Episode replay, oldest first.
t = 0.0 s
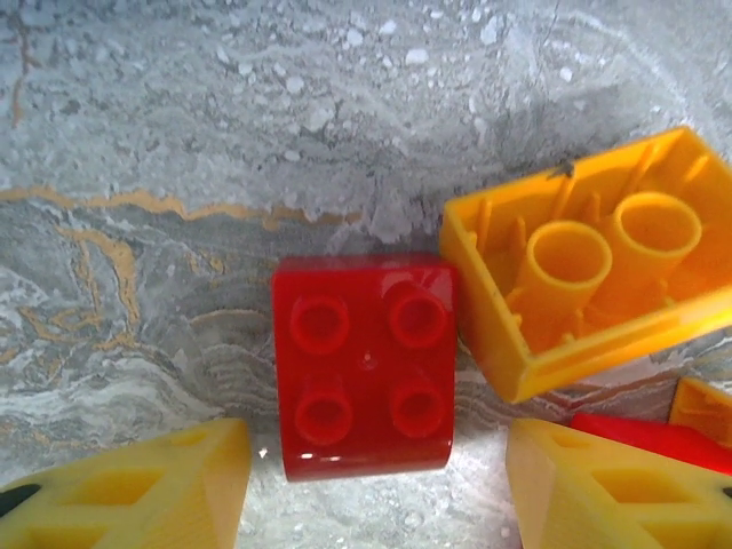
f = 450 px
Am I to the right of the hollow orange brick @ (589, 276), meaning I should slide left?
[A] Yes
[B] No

B

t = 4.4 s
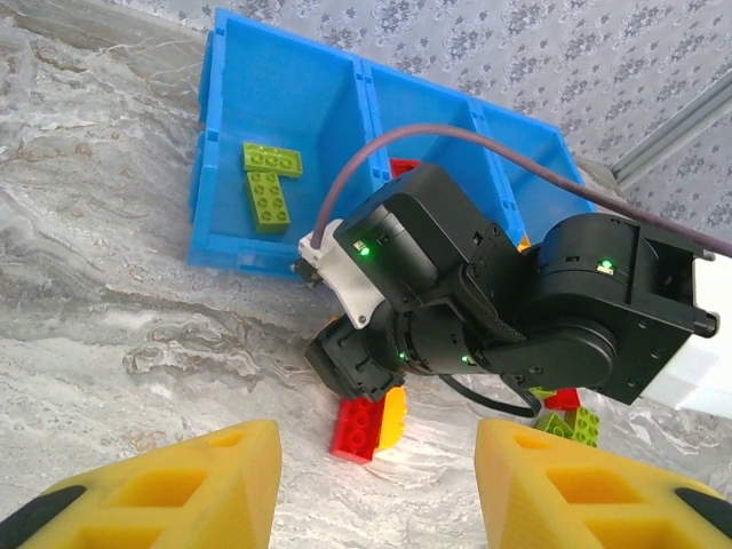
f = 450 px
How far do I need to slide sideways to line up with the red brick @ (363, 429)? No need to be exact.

1 cm left.

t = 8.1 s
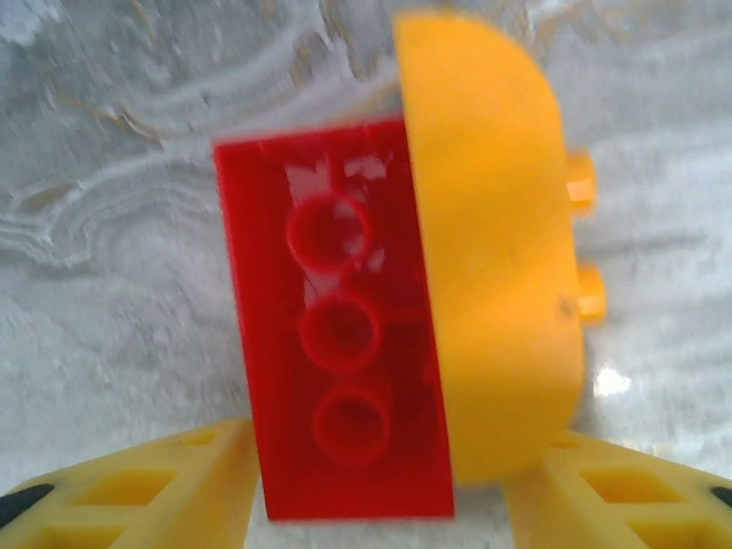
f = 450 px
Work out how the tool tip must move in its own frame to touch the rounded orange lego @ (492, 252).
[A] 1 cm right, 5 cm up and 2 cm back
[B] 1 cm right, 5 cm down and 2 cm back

A

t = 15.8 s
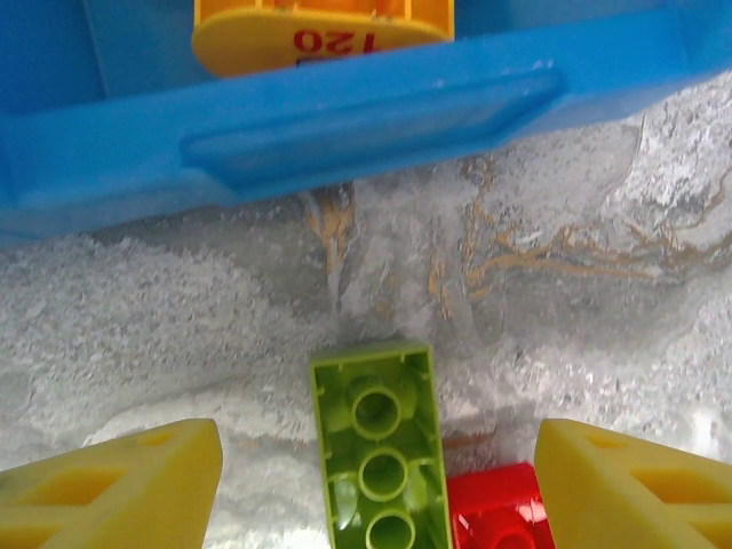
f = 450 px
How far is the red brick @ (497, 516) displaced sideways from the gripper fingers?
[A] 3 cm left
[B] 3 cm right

B

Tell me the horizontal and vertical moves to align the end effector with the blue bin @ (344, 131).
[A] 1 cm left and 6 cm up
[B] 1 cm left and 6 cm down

A

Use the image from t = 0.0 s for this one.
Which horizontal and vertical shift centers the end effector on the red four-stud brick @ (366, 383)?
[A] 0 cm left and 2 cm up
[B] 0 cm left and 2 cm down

A

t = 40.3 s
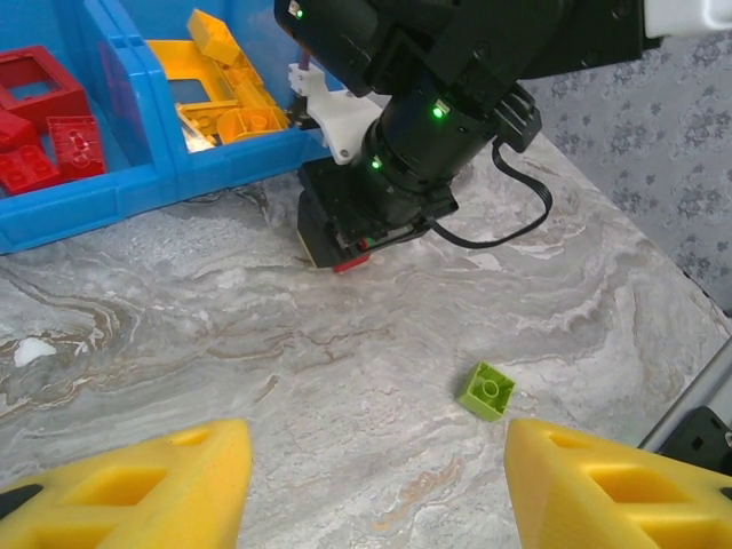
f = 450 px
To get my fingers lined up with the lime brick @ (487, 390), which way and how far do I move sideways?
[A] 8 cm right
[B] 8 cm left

A

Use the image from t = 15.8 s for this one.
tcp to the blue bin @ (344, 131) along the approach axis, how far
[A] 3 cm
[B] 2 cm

B

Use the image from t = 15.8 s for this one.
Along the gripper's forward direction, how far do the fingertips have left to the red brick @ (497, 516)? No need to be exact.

1 cm.

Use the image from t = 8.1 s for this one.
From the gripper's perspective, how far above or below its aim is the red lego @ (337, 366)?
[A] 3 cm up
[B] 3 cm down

A

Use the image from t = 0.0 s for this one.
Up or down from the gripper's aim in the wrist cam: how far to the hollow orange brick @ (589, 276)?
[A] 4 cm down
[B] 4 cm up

B

